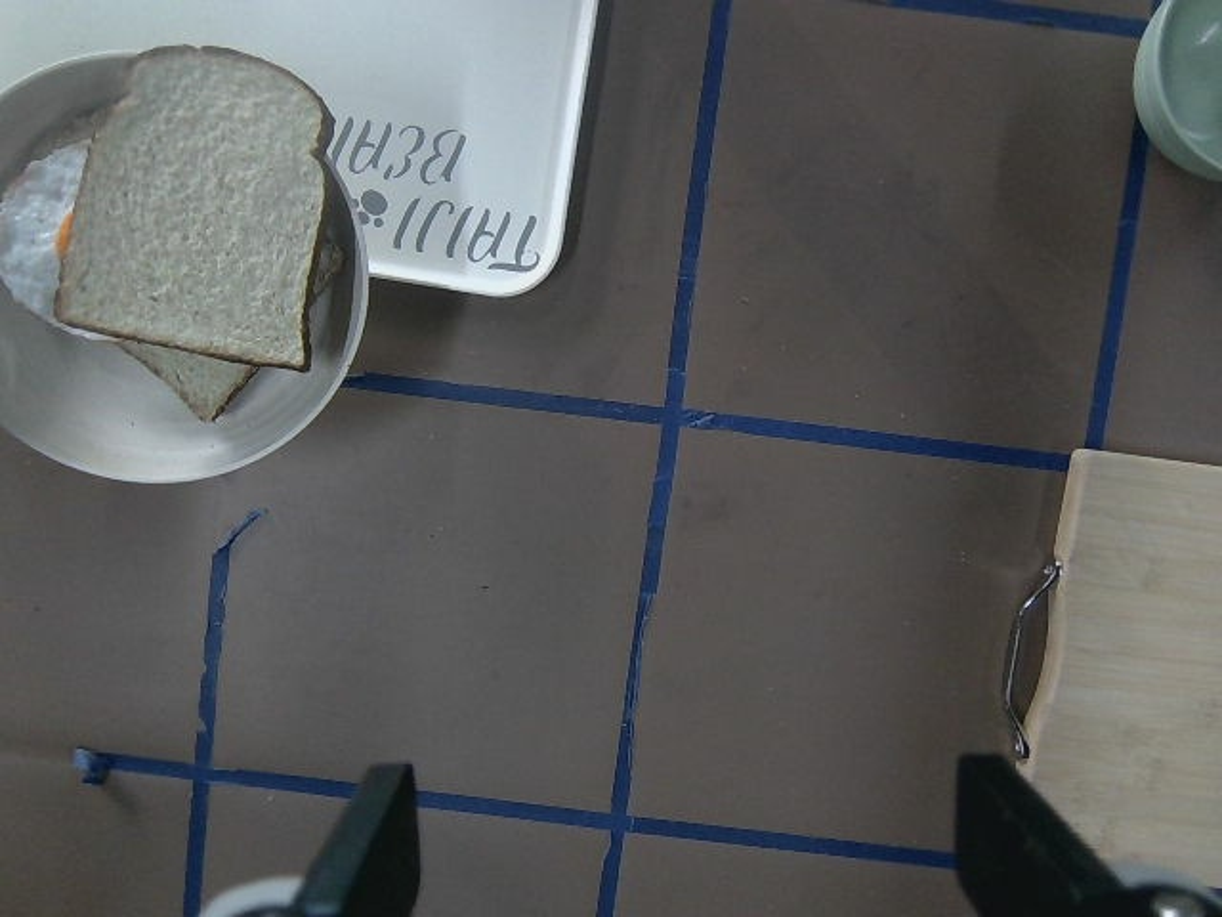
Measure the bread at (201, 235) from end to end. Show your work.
Actual size ≈ 12.4 cm
Endpoints: (178, 348), (238, 54)
Size in the image = √((238 - 178)² + (348 - 54)²) = 300 px
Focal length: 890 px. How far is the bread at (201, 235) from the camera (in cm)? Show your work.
Depth = focal length · actual size / size in the image = 890 · 12.4 / 300 = 36.8 cm
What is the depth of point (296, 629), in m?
0.506
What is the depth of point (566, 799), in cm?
51.6
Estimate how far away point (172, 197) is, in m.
0.368
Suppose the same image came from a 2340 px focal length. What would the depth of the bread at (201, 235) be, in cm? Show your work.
Depth = focal length · actual size / size in the image = 2340 · 12.4 / 300 = 96.7 cm
